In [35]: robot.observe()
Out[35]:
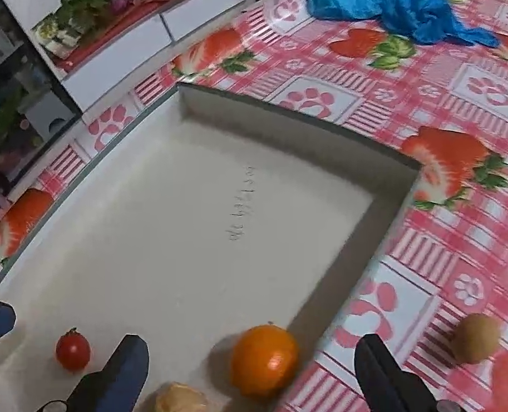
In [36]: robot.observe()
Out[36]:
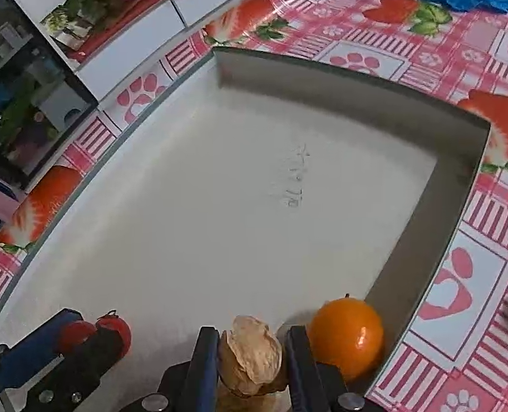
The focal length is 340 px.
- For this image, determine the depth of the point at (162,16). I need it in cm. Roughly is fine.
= 137
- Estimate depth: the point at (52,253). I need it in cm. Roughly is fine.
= 21
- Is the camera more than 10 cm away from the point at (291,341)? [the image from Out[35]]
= yep
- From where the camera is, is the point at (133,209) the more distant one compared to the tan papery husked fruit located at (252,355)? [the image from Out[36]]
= yep
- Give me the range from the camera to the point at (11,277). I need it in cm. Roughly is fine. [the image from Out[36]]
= 23
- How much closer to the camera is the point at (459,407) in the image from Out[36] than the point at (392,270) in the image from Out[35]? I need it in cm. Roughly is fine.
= 7
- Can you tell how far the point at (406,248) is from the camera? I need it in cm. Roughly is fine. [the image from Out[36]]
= 16
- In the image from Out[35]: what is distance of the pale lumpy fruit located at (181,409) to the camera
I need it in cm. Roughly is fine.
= 14
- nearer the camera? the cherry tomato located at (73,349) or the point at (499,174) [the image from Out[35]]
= cherry tomato located at (73,349)
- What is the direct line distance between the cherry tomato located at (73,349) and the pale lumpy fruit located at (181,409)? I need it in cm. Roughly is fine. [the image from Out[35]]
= 8
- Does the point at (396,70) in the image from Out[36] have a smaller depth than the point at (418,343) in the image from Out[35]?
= nope
